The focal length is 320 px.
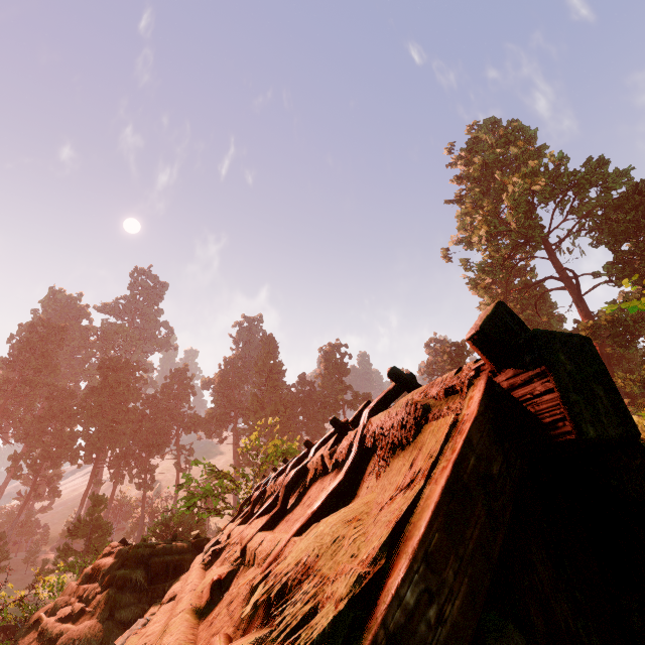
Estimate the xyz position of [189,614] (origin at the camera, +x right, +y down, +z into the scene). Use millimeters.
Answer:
(-1470, 3235, 3576)

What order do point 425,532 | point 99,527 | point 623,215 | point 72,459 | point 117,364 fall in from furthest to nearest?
point 117,364 > point 72,459 > point 99,527 > point 623,215 > point 425,532

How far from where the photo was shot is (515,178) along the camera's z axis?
33.4 metres

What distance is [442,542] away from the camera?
52.8 inches

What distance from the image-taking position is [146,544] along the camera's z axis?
40.9ft

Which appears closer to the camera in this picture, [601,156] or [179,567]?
[179,567]

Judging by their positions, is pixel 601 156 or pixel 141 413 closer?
pixel 601 156

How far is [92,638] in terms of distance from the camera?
9367 millimetres

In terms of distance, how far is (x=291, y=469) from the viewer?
5992mm

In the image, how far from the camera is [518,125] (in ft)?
123

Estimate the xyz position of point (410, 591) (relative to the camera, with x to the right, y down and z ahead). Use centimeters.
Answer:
(33, 101, 122)

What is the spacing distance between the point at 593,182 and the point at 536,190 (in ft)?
14.7

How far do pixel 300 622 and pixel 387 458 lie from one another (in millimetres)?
1055

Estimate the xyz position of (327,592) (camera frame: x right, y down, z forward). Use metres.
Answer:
(0.02, 1.16, 1.39)

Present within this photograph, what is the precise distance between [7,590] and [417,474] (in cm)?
6072

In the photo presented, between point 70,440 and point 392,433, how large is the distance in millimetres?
59822

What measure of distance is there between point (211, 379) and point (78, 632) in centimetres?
5986

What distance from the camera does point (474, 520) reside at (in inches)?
56.3

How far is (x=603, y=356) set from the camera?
30.8m

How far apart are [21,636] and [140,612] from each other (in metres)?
5.35

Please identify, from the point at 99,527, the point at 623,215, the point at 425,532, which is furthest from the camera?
the point at 99,527

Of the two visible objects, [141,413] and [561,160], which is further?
[141,413]

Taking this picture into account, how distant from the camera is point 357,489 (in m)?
2.44
